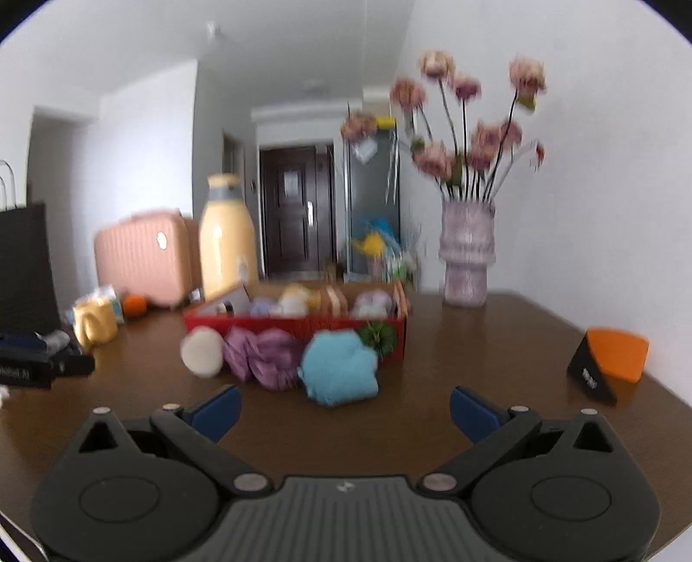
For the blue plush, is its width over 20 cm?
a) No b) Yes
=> a
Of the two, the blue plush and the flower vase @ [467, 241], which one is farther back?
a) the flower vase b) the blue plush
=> a
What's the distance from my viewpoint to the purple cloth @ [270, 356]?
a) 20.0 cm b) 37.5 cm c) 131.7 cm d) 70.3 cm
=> b
